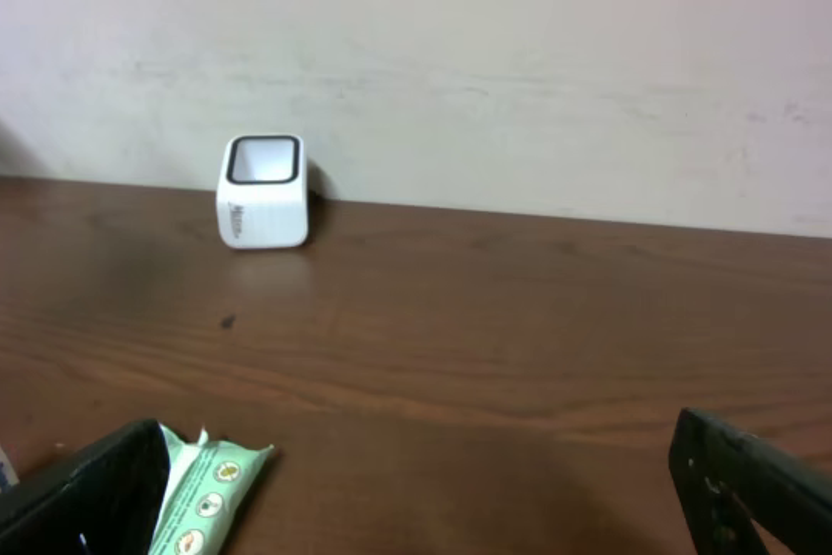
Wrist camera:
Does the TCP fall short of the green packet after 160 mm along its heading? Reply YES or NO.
NO
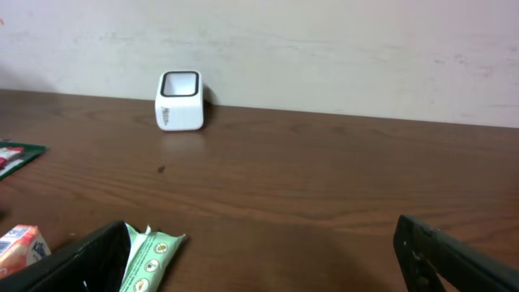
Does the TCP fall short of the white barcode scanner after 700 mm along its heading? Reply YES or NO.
NO
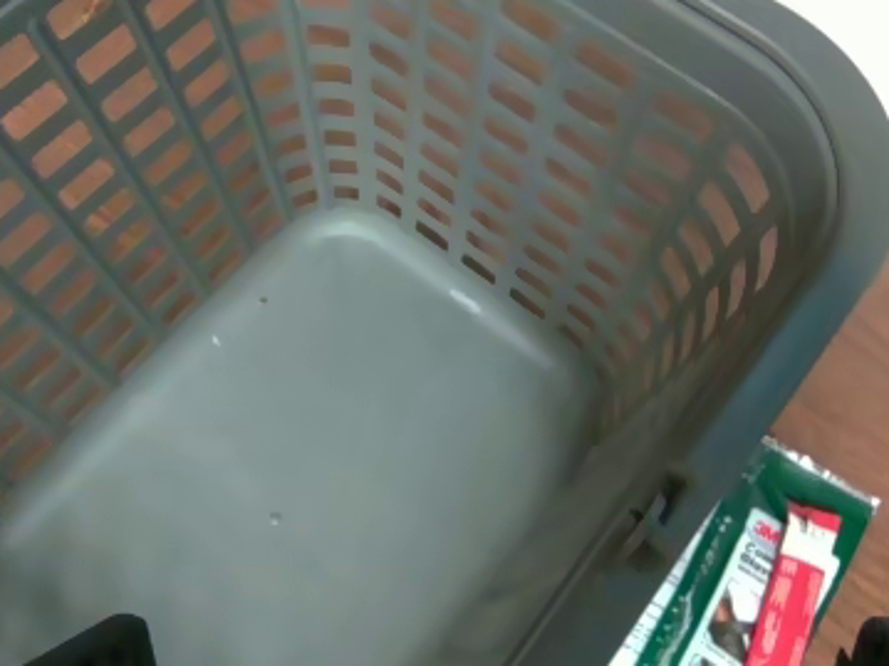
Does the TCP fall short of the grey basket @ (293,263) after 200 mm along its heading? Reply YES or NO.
YES
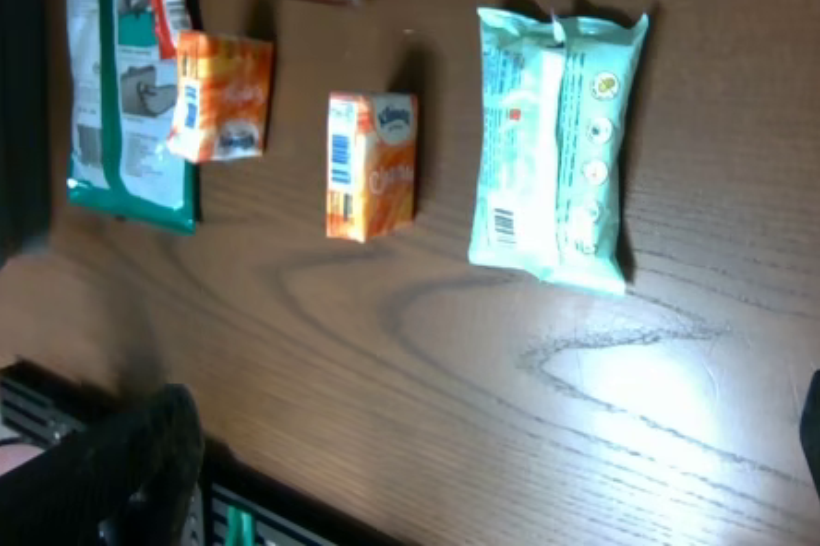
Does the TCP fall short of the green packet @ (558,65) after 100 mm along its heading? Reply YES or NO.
YES
